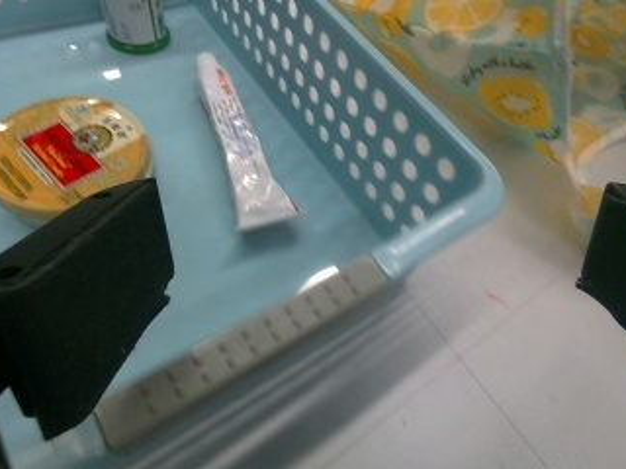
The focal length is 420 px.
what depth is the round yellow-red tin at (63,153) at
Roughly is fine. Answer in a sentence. Relative to the camera, the round yellow-red tin at (63,153) sits at a depth of 204 millimetres.
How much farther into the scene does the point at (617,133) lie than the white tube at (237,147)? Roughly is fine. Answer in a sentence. The front-to-back separation from the white tube at (237,147) back to the point at (617,133) is 69 millimetres.
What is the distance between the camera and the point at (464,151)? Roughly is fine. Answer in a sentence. Relative to the camera, the point at (464,151) sits at a depth of 155 millimetres.
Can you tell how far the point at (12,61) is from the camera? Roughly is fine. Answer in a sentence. Seen from the camera, the point at (12,61) lies at a depth of 265 millimetres.
